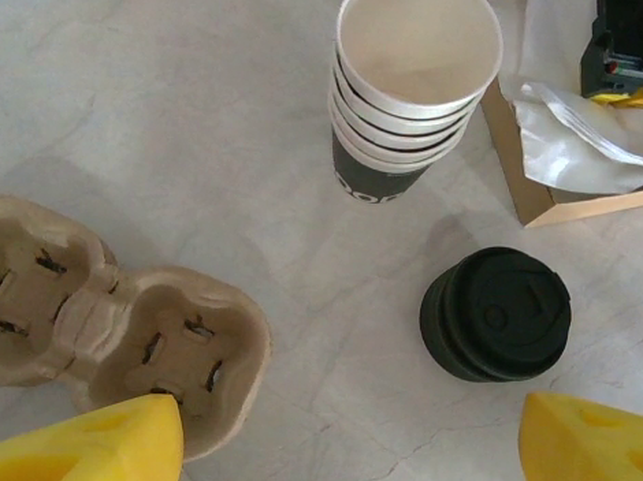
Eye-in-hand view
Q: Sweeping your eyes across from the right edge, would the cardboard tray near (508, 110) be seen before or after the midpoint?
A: before
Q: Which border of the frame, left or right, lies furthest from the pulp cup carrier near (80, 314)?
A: right
